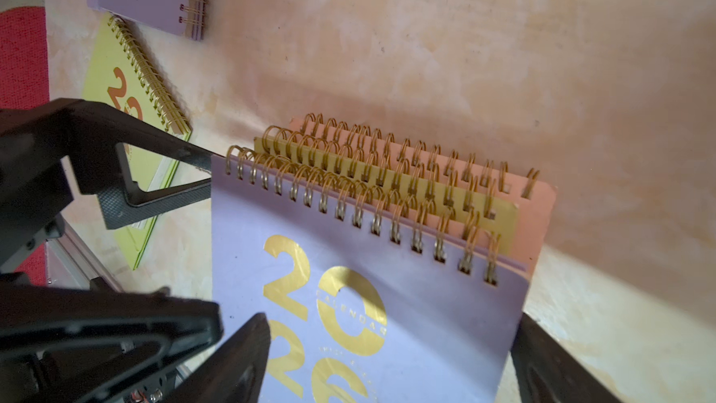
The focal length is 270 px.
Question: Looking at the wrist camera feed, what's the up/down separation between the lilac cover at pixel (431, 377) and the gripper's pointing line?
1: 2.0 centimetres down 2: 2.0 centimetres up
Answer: 1

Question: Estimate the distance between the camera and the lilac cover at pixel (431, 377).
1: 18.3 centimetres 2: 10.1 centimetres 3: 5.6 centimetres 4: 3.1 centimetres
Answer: 2

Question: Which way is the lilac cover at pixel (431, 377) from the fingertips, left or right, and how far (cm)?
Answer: 1.6 centimetres right

